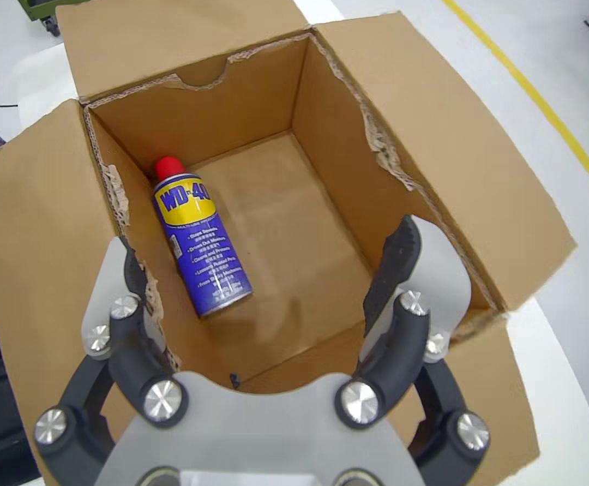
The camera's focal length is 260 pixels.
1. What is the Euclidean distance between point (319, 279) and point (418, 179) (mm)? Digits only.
175
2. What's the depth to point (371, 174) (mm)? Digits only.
264
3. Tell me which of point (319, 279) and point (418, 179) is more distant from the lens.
point (319, 279)
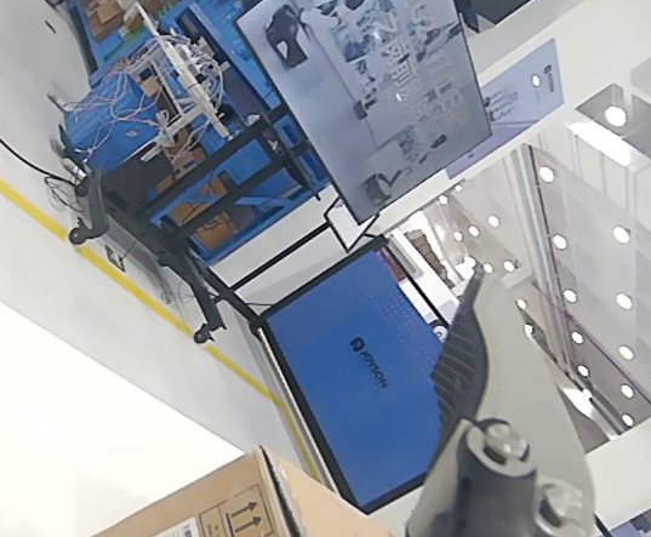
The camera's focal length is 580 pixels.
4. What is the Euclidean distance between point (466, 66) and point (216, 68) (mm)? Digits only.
1279
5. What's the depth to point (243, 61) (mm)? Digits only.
3318
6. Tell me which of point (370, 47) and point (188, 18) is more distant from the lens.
point (188, 18)
